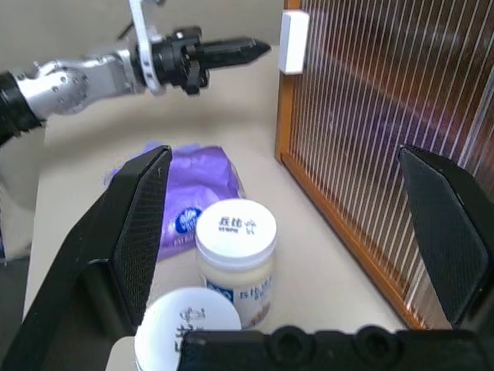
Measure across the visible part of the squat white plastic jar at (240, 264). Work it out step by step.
Actual size ≈ 4.9 cm
Edge pixels: (198, 264), (274, 264)
Apparent size = 274 - 198 = 76 px
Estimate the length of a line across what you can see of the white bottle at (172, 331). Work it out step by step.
Actual size ≈ 5.0 cm
Edge pixels: (135, 358), (223, 297)
Apparent size = √((223 - 135)² + (358 - 297)²) = 107 px
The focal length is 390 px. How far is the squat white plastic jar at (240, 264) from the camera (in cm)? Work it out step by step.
Distance from the camera = focal length · actual size / apparent size = 390 · 4.9 / 76 = 25.1 cm
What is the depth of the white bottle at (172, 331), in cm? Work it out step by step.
Distance from the camera = focal length · actual size / apparent size = 390 · 5.0 / 107 = 18.2 cm
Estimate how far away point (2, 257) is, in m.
1.193
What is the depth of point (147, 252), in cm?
8.4
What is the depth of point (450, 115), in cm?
23.1
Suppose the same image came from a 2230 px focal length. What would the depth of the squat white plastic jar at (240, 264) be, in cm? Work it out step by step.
Distance from the camera = focal length · actual size / apparent size = 2230 · 4.9 / 76 = 143.8 cm
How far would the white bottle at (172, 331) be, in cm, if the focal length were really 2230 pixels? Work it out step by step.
Distance from the camera = focal length · actual size / apparent size = 2230 · 5.0 / 107 = 104.2 cm
